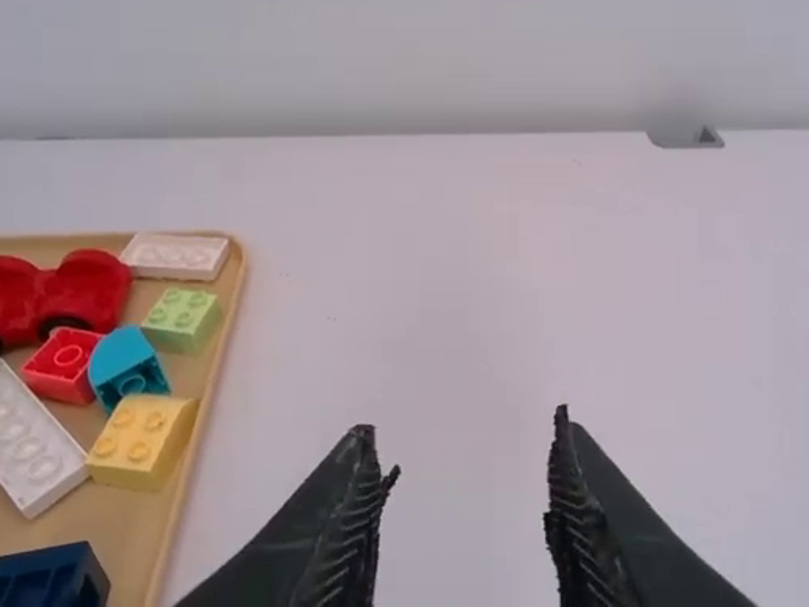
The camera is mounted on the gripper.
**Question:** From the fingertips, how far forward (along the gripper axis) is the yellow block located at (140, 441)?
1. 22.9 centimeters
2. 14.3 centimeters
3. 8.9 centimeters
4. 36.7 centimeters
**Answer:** 2. 14.3 centimeters

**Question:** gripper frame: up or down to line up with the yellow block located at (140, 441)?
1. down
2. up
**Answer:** 1. down

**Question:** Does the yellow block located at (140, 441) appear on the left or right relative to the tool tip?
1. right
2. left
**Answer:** 2. left

